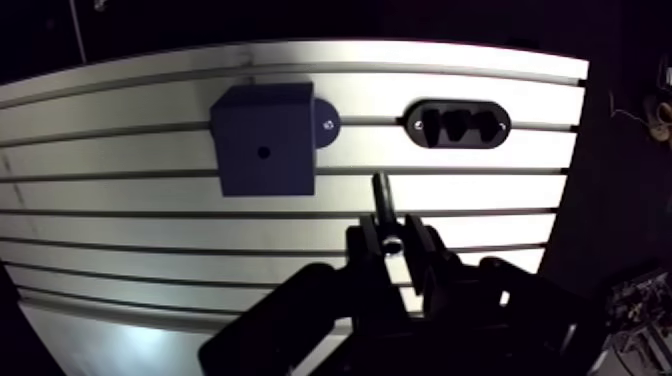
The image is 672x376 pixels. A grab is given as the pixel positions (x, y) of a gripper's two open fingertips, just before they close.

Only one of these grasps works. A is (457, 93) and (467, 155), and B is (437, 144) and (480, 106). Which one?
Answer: A

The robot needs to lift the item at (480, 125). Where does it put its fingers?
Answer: [[458, 152], [461, 97]]

